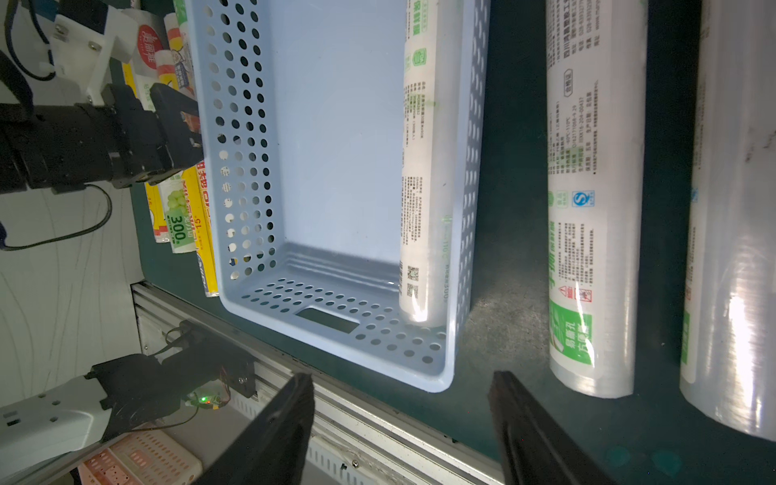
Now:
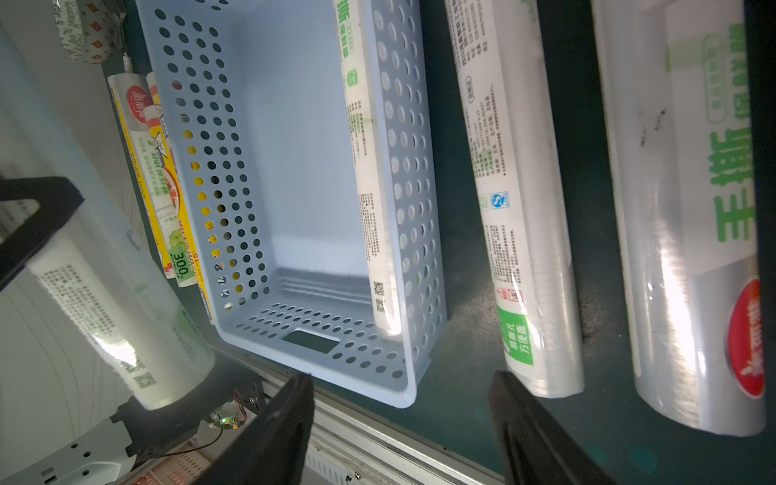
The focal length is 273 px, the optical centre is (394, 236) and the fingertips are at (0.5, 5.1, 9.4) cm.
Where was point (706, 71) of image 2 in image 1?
out of view
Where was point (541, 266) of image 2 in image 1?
[615, 269]
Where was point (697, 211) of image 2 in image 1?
out of view
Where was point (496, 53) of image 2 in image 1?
[608, 50]
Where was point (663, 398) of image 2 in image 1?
[719, 405]
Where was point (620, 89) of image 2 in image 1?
[729, 105]
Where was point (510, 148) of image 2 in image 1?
[605, 147]
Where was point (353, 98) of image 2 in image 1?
[417, 77]
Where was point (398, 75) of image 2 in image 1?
[473, 62]
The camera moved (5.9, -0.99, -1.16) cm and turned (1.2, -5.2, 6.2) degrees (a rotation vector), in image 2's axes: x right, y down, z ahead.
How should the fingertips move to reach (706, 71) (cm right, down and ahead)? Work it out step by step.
In image 1: out of view, so can't triangulate
Estimated depth ≈ 10.9 cm
Right of the camera ≈ 12.5 cm
Down from the camera ≈ -6.2 cm
From the fingertips = (right, down, depth) − fingertips = (12.5, -6.2, 10.9) − (0.5, 5.1, 9.4) = (12.0, -11.3, 1.5) cm
Is that point where the fingertips would close? no
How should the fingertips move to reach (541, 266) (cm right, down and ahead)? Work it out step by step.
In image 1: (615, 269)
Lens distortion: small
Corrected for the turn = (615, 269) rotated by (-1.2, 5.2, -6.2) degrees = (663, 250)
Shift in x = 663 − 541 = 122 px
Pixels from centre = 663 − 394 = 269 px
Depth = (focal length × move right − pixels from centre × move ahead) / shift = (273 × 5.9 − 269 × (-1.16)) / 122 = (1610.7 − (-312.04)) / 122 = 1922.74 / 122 = 15.8 cm
Right of the camera = (x − centre x) × depth / focal length = (541 − 394) × 15.8 / 273 = 8.5 cm
Down from the camera = (y − centre y) × depth / focal length = (266 − 236) × 15.8 / 273 = 1.7 cm
From the fingertips = (right, down, depth) − fingertips = (8.5, 1.7, 15.8) − (0.5, 5.1, 9.4) = (8.0, -3.4, 6.4) cm
Is that point where the fingertips would close? no
